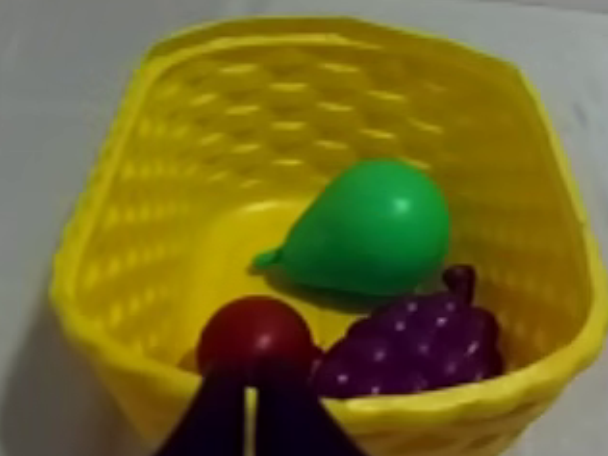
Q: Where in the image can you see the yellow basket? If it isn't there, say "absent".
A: <151, 189>
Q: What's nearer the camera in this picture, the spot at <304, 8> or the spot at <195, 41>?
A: The spot at <195, 41>
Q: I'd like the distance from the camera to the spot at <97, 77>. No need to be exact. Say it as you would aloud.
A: Fifty-one centimetres
